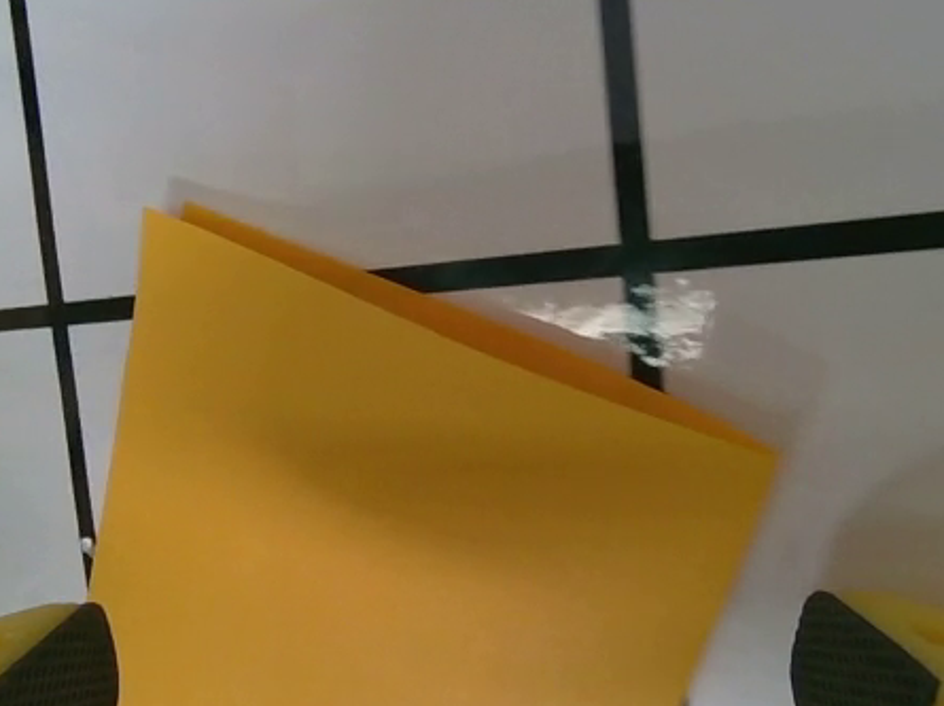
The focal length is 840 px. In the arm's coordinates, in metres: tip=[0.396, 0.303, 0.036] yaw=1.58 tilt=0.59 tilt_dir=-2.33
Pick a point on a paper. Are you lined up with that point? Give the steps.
Paper: at (418, 562)
Going straight down, the gripper lands at: (520, 580)
Gap right in the picture ≈ -0.015 m
Gap up in the picture ≈ 0.001 m
Picture right, in the arm's axes = (cos(yaw), sin(yaw)) = (cos(1.58), sin(1.58)) = (-0.009, 1.000)
Picture up, in the arm's axes = (-sin(yaw), cos(yaw)) = (-1.000, -0.009)
Move = gap right * picture right + gap up * picture up = -0.015 * (-0.009, 1.000) + 0.001 * (-1.000, -0.009) = (-0.001, -0.015) m
Goal = tip + move = (0.396, 0.303) + (-0.001, -0.015) = (0.395, 0.288) m
Distance to move = sqrt((-0.001)^2 + (-0.015)^2) = 0.015 m
Lined up (within 0.02 m)? 0.015 < 0.02, so yes
